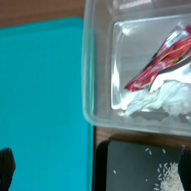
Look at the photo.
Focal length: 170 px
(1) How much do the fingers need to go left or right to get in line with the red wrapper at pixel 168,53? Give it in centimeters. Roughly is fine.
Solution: Right: 11 cm.
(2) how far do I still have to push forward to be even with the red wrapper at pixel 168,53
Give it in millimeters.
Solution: ~189 mm.
